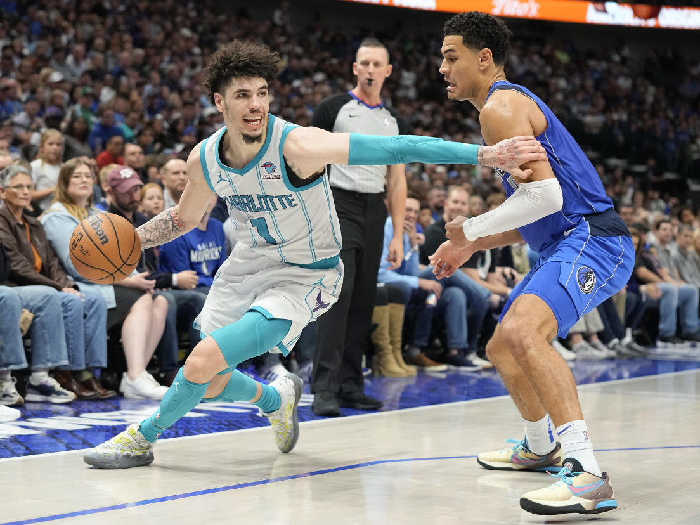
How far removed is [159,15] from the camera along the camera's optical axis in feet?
52.4

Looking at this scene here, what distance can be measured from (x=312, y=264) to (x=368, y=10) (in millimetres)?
20108

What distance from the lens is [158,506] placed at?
9.95ft

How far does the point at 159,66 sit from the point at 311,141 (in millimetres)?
11007

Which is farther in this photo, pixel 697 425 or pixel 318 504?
pixel 697 425

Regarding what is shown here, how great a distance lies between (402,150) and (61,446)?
2.21 meters

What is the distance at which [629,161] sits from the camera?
20281mm

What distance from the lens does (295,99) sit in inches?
578

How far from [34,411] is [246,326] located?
2289mm

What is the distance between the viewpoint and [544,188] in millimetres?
3233

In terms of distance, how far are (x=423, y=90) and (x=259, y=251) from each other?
1688 cm

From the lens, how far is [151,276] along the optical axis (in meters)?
6.20

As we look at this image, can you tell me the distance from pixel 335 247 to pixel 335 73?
1469cm

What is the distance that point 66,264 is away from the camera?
19.6 ft

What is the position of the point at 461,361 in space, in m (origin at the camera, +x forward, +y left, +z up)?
(8.05, -1.03, -0.91)

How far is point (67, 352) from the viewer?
5.57 m

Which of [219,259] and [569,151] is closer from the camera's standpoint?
[569,151]

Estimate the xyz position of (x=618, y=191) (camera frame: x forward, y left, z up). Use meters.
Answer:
(17.45, -5.38, 1.42)

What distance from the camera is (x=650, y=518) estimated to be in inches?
116

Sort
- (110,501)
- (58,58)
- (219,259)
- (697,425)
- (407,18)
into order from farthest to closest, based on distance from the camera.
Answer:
(407,18), (58,58), (219,259), (697,425), (110,501)

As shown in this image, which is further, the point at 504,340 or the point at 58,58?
the point at 58,58

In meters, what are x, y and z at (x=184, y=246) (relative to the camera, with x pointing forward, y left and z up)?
(6.52, 1.23, 0.12)

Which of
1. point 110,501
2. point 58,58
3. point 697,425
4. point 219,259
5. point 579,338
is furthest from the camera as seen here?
point 58,58
